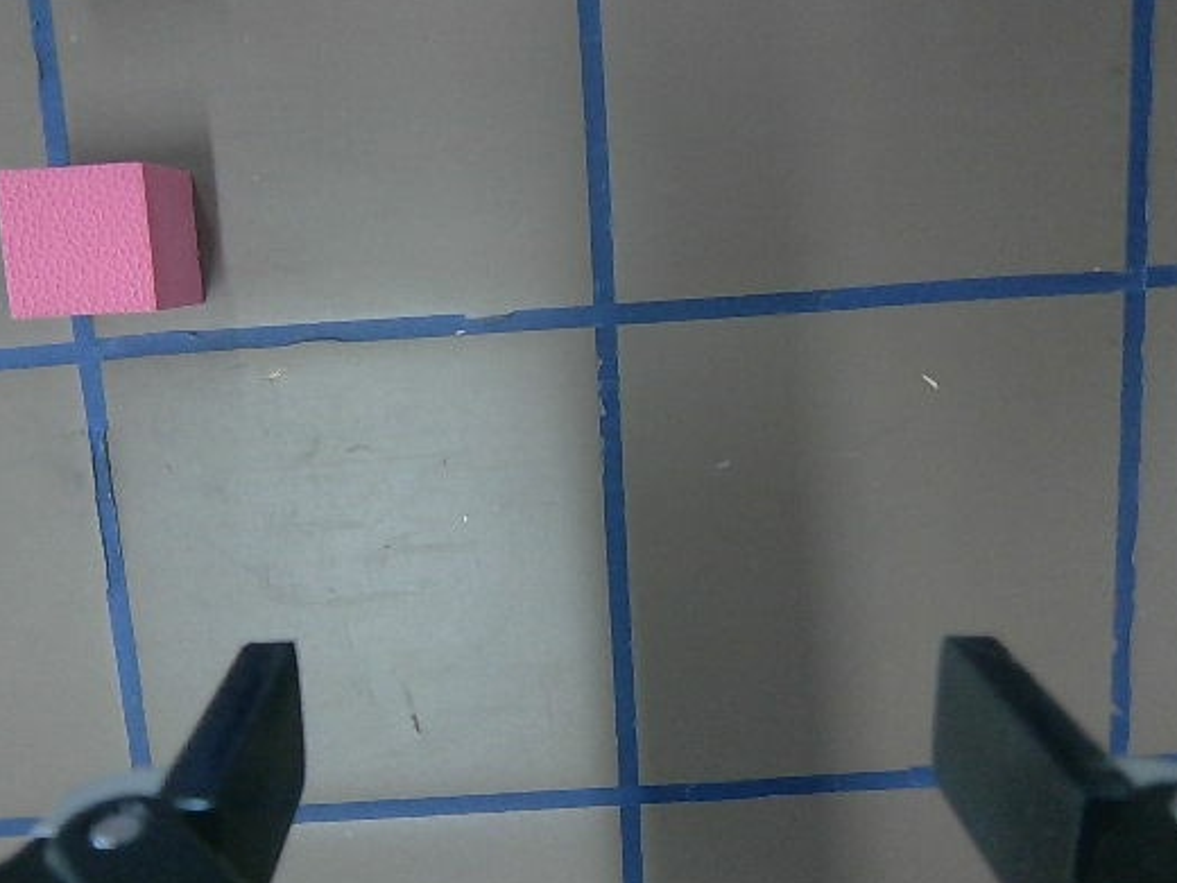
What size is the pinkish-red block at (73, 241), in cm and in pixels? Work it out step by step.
Actual size ≈ 8.0 cm
Edges: (0, 246), (199, 234)
Size in the image = sqrt((199 - 0)^2 + (246 - 234)^2) = 199 px
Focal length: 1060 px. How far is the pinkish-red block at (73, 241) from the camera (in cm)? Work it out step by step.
Depth = focal length * actual size / size in the image = 1060 * 8.0 / 199 = 42.6 cm
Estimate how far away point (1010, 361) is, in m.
0.484
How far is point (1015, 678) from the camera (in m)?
0.129
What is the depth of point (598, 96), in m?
0.466
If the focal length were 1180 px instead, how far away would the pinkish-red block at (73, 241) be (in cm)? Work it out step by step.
Depth = focal length * actual size / size in the image = 1180 * 8.0 / 199 = 47.4 cm
